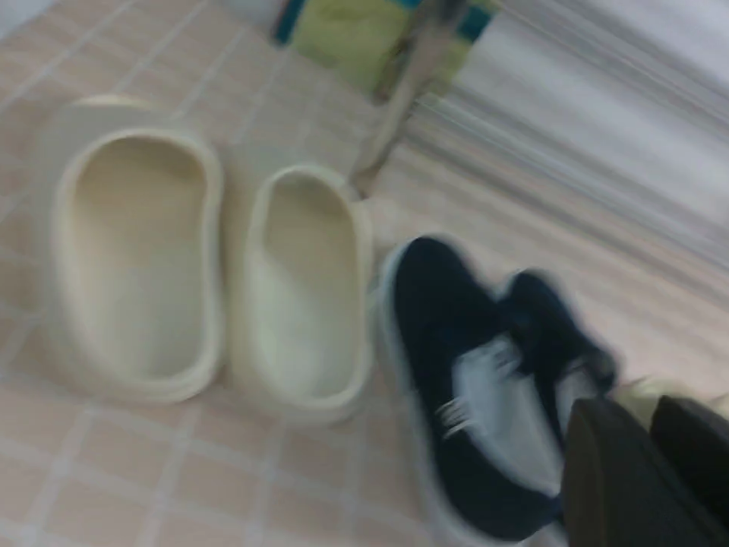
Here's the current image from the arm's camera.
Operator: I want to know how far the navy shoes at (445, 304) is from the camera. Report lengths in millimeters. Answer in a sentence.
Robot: The navy shoes at (445, 304) are at a depth of 468 mm.
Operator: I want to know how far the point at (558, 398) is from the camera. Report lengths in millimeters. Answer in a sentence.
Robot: The point at (558, 398) is at a depth of 450 mm.
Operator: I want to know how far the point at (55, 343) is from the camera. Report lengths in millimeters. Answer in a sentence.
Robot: The point at (55, 343) is at a depth of 363 mm.
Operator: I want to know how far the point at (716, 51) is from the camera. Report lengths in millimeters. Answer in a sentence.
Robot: The point at (716, 51) is at a depth of 771 mm.
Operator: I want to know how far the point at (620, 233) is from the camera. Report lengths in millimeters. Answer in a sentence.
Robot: The point at (620, 233) is at a depth of 815 mm.
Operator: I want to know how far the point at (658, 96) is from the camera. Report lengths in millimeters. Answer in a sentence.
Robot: The point at (658, 96) is at a depth of 805 mm.
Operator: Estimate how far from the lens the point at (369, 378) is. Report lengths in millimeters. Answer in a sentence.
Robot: Judging by eye, the point at (369, 378) is 465 mm from the camera.
